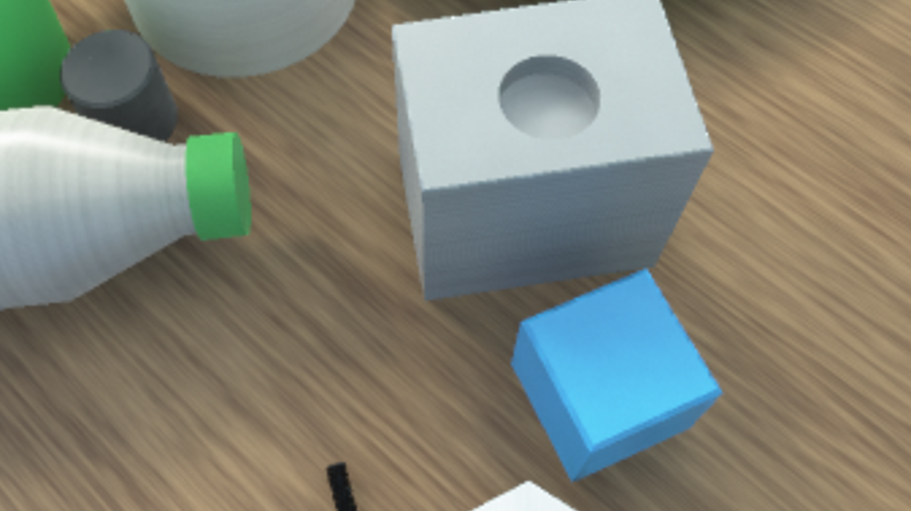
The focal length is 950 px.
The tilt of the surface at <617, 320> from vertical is 90 deg.
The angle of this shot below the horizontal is 65 deg.
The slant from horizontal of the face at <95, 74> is 0 deg.
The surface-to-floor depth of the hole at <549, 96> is 0.8 centimeters.
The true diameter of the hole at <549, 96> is 2.5 centimeters.
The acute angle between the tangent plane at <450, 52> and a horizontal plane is 0 deg.
